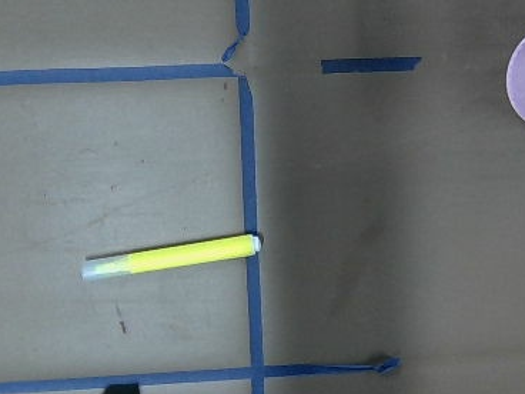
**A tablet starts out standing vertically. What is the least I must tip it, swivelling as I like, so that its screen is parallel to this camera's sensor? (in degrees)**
75°

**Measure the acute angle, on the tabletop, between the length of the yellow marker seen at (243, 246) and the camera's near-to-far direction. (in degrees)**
84°

